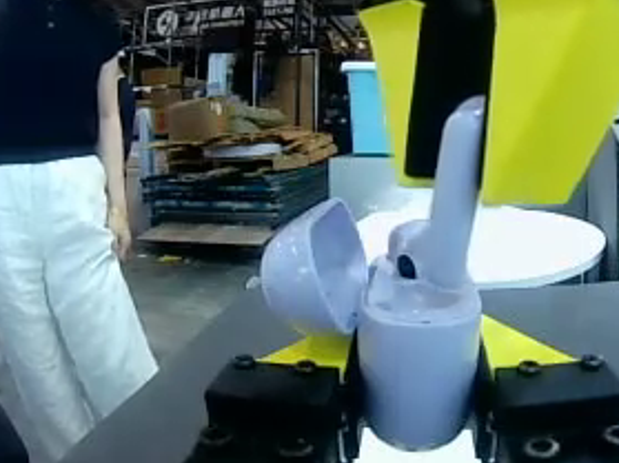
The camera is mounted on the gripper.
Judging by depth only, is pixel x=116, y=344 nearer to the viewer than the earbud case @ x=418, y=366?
No.
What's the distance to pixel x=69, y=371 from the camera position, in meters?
0.845 meters.
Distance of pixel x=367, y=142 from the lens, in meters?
1.523 meters.
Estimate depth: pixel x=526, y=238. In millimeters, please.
1001 millimeters.
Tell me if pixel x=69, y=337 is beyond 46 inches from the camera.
No.
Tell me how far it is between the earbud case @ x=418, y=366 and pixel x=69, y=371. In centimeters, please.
96.3 centimeters.
